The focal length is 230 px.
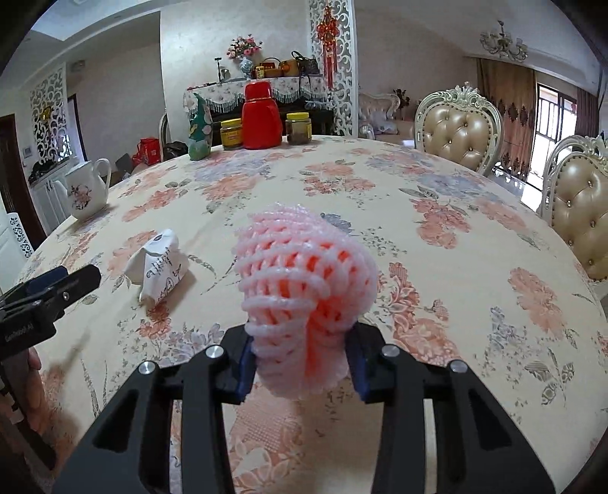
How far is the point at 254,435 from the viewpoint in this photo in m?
0.112

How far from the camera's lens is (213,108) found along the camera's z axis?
6.362 ft

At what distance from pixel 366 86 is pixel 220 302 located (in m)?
3.632

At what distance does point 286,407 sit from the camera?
13.0 centimetres

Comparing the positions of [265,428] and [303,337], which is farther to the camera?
[265,428]

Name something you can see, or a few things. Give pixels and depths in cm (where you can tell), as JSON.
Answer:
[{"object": "pink foam fruit net", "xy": [304, 281]}, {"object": "floral tablecloth", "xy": [436, 236], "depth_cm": 28.1}]

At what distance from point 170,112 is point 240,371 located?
2875 mm

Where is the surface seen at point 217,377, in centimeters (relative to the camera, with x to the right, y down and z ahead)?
(-2.9, 4.3, 6.7)

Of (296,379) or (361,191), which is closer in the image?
(296,379)

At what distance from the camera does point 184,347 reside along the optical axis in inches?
6.54

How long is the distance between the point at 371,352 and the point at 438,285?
0.566 feet

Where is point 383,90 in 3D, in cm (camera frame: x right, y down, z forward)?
(121.8, -243.0, 281.1)

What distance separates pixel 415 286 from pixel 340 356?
0.482 feet

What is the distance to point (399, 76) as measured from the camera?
2759mm

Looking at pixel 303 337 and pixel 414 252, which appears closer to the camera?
pixel 303 337

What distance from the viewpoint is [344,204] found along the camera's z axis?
361mm

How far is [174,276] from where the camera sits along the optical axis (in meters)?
0.217

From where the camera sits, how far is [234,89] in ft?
6.305
